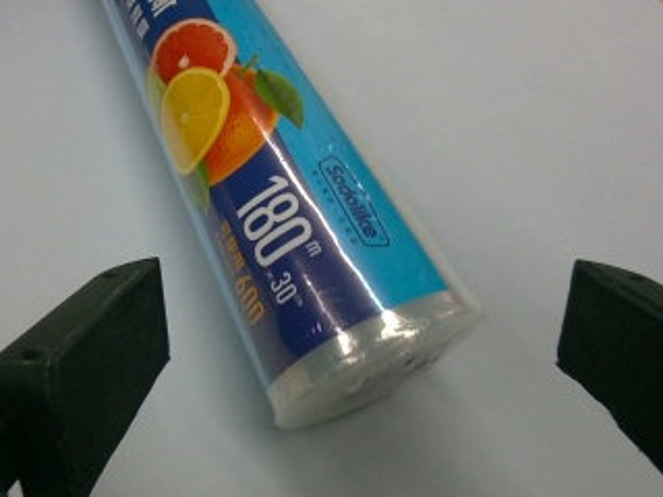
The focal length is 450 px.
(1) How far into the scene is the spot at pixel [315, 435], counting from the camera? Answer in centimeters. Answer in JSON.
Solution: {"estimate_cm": 13.2}
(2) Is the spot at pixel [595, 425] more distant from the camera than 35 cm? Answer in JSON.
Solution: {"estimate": false}
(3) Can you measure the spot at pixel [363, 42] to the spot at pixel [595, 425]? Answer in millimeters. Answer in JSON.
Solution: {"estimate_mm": 210}
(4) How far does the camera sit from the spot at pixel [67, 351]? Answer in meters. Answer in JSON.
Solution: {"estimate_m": 0.060}
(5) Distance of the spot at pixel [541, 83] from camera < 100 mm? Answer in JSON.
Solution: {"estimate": false}
